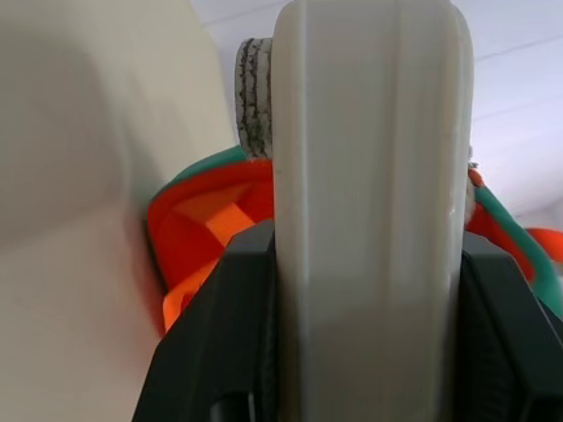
(1) How far is the surface at (327,365) from me, looking through this camera? [mm] Say it as you would aloud.
Solution: seventy-one millimetres
(2) How far away from the viewer does the surface at (415,311) sit? [mm] Say it as you would aloud.
Solution: sixty-eight millimetres
(3) What depth would a depth sensor at the camera report for the surface at (411,239)? [mm] Say it as you would aloud.
Solution: sixty-eight millimetres
